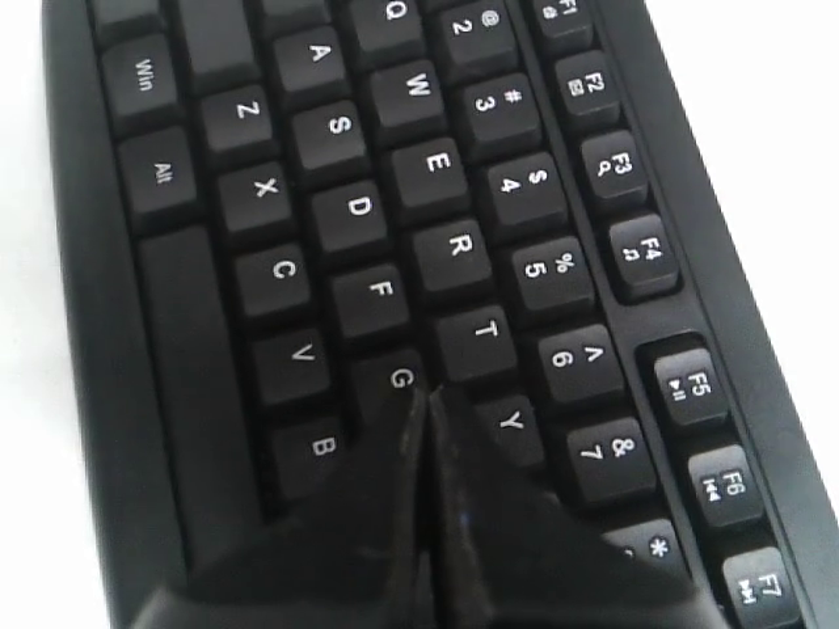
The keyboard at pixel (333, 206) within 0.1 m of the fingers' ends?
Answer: yes
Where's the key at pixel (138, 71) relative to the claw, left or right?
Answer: left
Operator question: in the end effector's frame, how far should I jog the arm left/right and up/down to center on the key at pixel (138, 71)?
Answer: 6.5 cm left; 6.8 cm up
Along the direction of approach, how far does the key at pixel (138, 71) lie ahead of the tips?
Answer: 5.6 cm
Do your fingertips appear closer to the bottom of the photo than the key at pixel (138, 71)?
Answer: yes
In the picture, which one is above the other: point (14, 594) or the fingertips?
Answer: the fingertips
